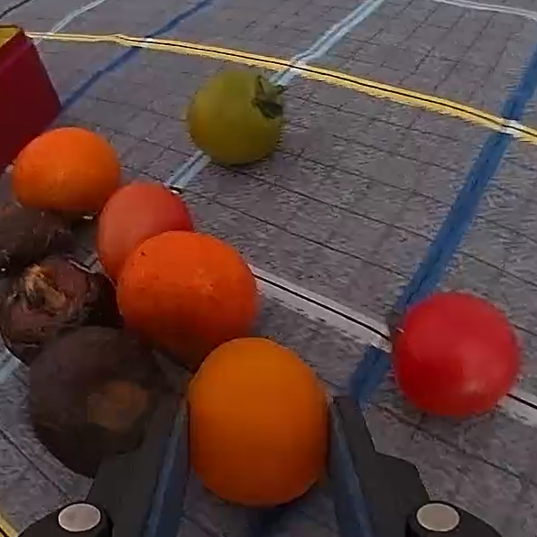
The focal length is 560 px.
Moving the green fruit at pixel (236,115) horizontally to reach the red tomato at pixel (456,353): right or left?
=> right
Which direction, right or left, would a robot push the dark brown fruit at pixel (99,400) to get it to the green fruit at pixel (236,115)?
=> right
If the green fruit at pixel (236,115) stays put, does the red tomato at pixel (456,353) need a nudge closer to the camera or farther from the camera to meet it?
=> farther
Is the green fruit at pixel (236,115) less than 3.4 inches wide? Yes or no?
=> yes
